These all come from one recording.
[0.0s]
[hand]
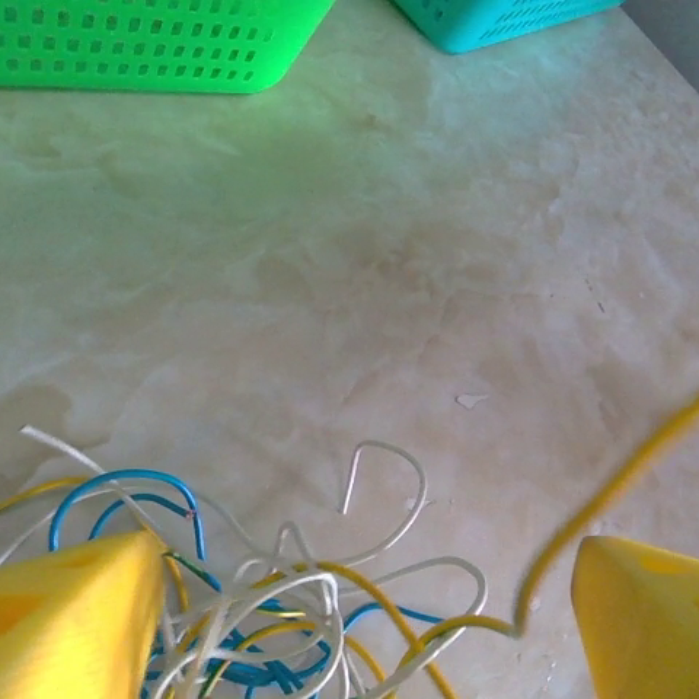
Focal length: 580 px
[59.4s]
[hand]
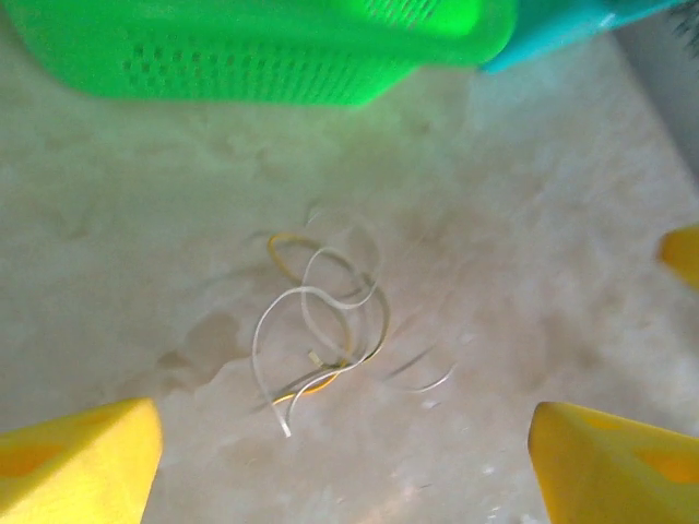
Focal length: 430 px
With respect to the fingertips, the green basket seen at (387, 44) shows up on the right side of the frame.
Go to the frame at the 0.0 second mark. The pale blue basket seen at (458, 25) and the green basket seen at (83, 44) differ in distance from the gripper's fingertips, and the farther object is the pale blue basket.
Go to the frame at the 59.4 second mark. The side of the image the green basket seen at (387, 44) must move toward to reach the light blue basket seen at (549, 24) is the right.
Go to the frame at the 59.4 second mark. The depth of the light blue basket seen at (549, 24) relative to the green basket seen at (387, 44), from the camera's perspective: farther.
